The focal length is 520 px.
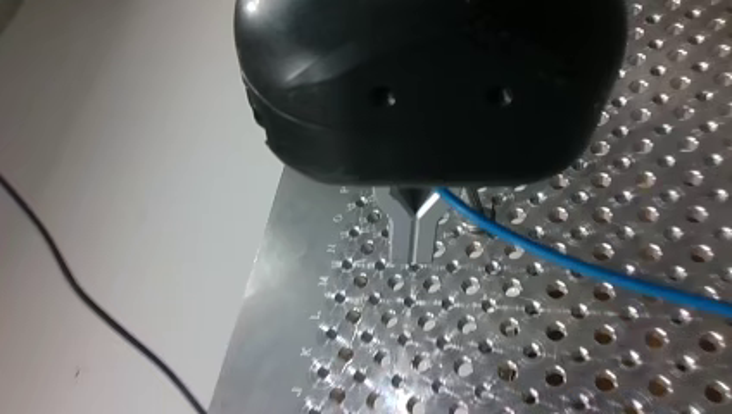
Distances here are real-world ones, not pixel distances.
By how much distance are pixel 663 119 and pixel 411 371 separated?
0.182 meters

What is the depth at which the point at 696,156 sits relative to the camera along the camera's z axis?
0.257 m

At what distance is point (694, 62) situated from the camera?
28.3 cm

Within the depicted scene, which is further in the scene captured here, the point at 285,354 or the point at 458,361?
the point at 285,354

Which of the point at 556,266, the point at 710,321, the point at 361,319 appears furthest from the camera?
the point at 361,319

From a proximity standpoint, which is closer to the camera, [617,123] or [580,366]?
[580,366]

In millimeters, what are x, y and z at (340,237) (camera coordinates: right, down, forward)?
(-17, 11, 304)

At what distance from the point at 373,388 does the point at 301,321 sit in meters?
0.056

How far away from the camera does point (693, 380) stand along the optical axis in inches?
8.36

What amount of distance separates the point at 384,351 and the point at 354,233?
0.072 m

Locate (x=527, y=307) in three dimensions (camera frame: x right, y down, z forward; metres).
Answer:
(0.074, 0.042, 0.249)

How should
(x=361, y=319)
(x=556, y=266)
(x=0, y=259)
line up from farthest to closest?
(x=0, y=259) → (x=361, y=319) → (x=556, y=266)

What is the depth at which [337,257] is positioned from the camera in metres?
0.298

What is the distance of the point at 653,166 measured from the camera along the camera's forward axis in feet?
0.858

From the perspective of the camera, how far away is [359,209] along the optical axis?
0.310m

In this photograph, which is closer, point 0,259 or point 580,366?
point 580,366

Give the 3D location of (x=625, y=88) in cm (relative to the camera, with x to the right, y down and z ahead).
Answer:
(14.0, -7.1, 28.9)

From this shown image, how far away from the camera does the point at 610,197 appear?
26.1 centimetres

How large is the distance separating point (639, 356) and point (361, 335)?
5.01 inches

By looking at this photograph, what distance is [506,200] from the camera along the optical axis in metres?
0.280

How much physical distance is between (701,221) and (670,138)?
0.049 meters

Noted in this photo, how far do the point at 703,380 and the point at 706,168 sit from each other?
0.334 feet

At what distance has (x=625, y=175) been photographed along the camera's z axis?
264 mm
